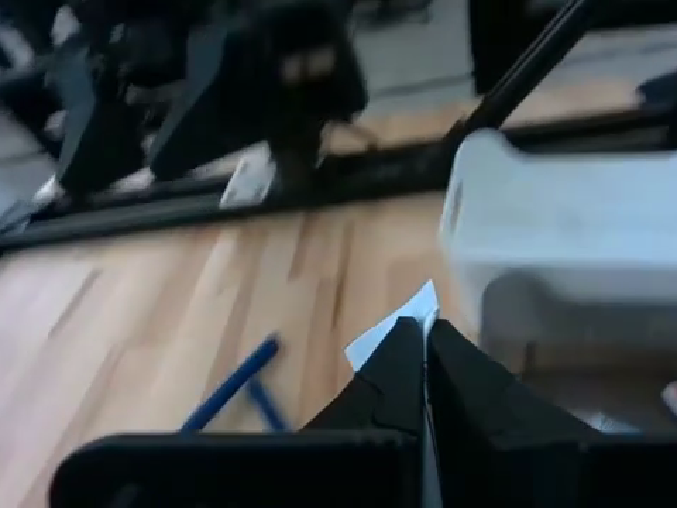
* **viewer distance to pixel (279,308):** 14.7 inches
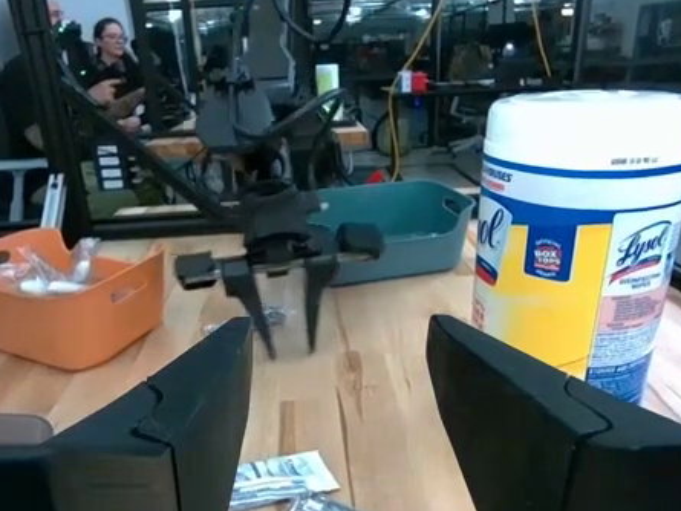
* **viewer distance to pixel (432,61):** 141.8 inches
